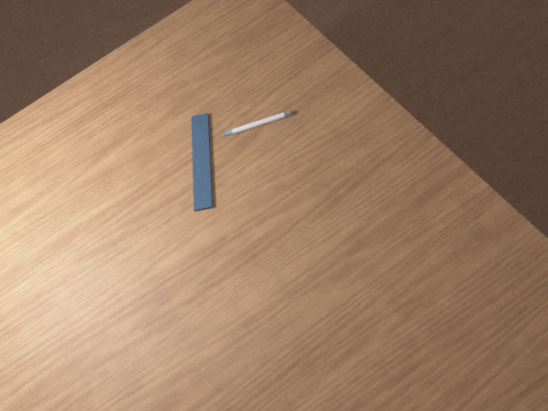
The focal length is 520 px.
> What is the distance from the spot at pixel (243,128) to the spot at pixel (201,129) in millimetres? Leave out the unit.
87
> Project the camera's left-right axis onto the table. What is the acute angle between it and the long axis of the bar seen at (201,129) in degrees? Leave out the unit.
84
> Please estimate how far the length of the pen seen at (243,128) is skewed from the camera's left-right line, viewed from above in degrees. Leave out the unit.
14
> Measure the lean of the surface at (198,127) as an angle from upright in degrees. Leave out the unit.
90
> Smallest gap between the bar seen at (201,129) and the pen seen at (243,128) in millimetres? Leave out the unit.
24
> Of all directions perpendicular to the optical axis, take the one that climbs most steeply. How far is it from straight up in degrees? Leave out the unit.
62
